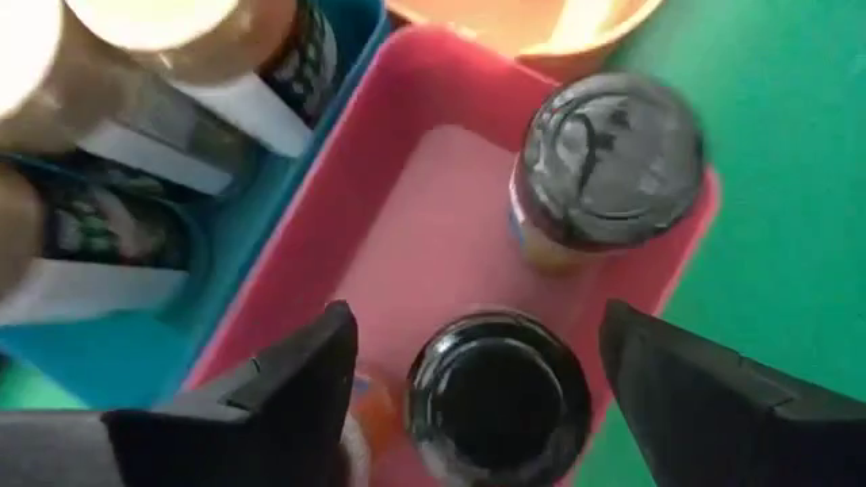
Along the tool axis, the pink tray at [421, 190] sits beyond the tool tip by 4.6in.
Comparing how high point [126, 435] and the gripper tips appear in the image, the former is lower.
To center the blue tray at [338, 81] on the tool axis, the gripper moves 2.0in to the left and 2.3in up.
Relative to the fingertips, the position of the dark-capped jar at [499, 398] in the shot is lower.
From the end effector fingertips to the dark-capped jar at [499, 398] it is 0.8in.
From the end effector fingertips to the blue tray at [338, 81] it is 4.8in.
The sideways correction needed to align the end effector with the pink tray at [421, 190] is 0.7in to the left.
